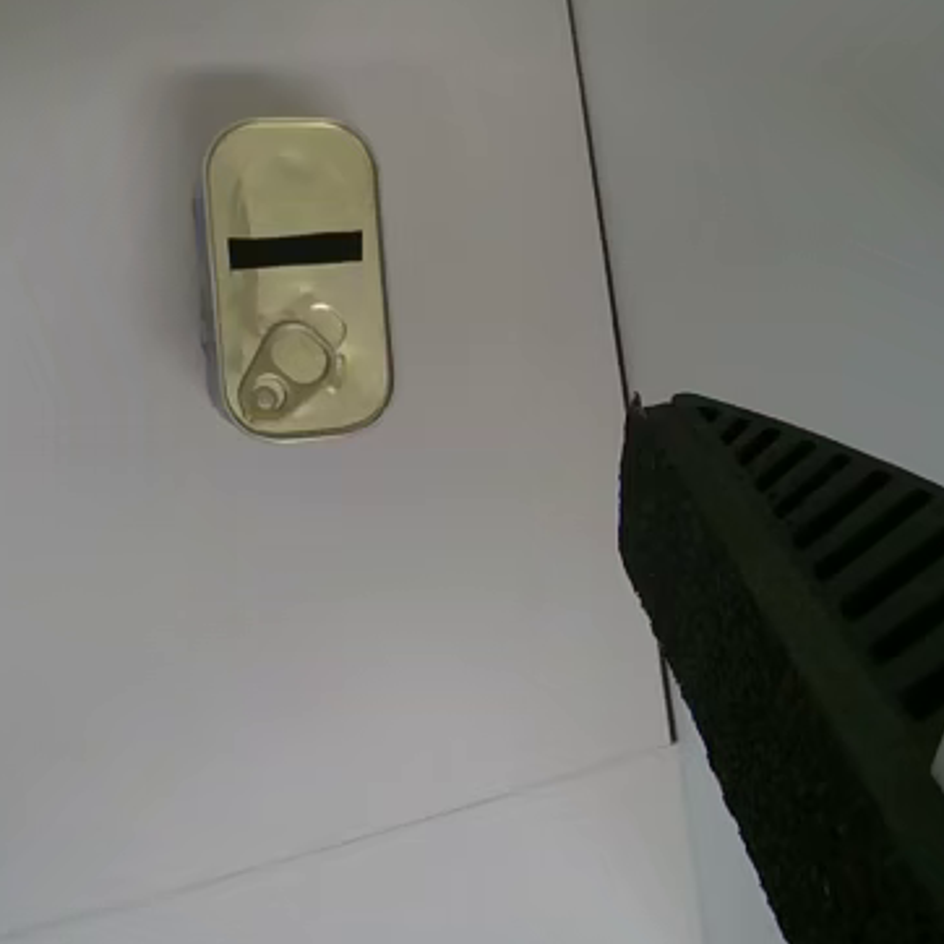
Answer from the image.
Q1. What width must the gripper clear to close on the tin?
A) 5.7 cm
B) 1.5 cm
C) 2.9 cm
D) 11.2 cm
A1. A) 5.7 cm

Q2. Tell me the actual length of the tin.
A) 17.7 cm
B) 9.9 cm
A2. B) 9.9 cm

